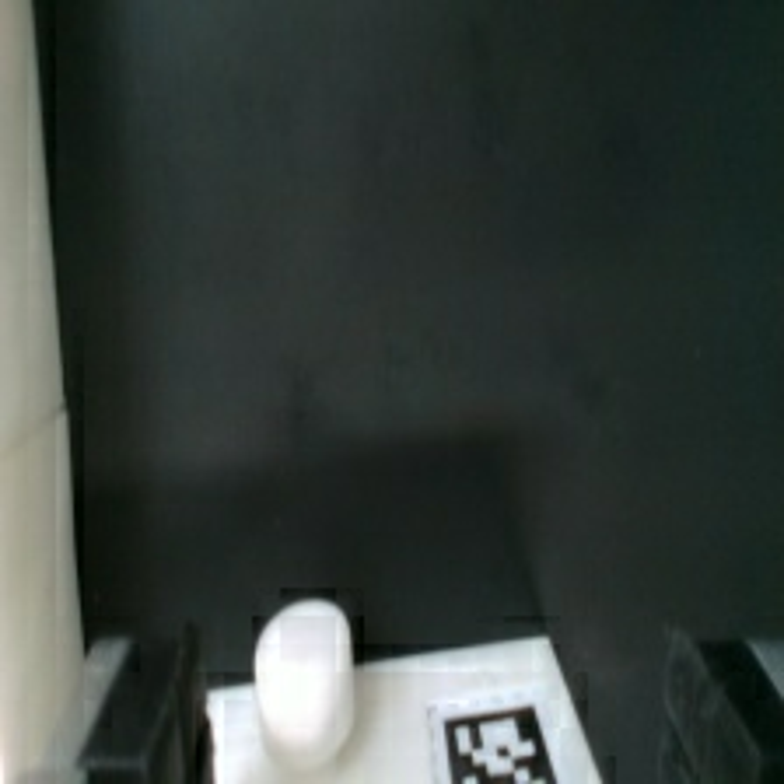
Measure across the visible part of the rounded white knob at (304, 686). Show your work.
Physical size ≈ 1.8 cm
Opposite edges: (257, 686), (351, 686)
Size in the image = 351 − 257 = 94 px
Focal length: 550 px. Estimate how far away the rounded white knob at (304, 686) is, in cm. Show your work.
Depth = focal length × physical size / size in the image = 550 × 1.8 / 94 = 10.5 cm
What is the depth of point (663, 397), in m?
0.128
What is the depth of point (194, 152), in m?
0.116
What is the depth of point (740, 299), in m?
0.125
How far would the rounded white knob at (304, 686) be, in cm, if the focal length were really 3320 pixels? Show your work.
Depth = focal length × physical size / size in the image = 3320 × 1.8 / 94 = 63.6 cm
